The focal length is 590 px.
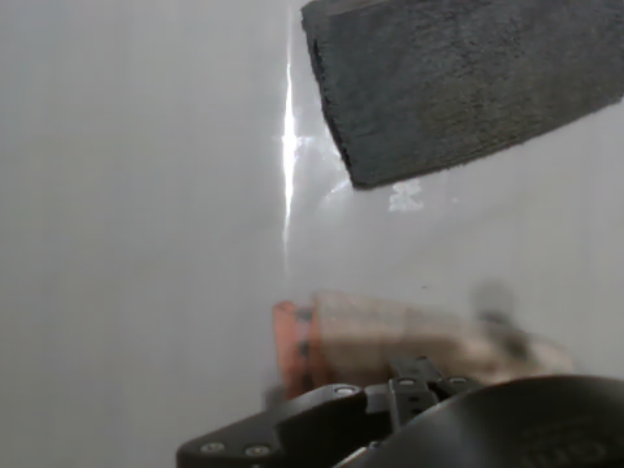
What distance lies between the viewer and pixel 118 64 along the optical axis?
1.306 feet

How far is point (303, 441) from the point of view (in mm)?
118

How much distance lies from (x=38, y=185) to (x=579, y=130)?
0.365m

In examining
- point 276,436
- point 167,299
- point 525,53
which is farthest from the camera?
point 167,299

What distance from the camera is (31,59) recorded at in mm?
399

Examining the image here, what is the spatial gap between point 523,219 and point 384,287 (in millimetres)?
104

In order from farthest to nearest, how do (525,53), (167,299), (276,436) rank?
(167,299)
(525,53)
(276,436)

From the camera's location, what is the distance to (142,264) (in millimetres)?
396

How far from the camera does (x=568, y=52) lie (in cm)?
36.1

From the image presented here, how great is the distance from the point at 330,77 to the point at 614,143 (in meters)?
0.200

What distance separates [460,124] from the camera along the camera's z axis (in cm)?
36.7

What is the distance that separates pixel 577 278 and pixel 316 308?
179mm

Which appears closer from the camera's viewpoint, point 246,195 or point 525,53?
point 525,53

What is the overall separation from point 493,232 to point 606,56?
0.414 ft

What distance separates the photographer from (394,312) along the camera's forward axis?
0.369 m

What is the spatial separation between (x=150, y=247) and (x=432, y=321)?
0.197 metres

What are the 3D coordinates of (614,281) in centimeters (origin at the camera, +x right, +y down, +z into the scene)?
(20.2, 3.2, 39.6)

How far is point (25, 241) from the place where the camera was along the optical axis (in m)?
0.397

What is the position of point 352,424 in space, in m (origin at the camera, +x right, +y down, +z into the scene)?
(0.009, 0.041, 0.127)

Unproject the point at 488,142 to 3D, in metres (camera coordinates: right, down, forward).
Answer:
(0.112, -0.058, 0.373)

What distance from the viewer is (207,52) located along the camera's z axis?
398mm

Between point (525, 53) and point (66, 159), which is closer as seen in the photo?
point (525, 53)
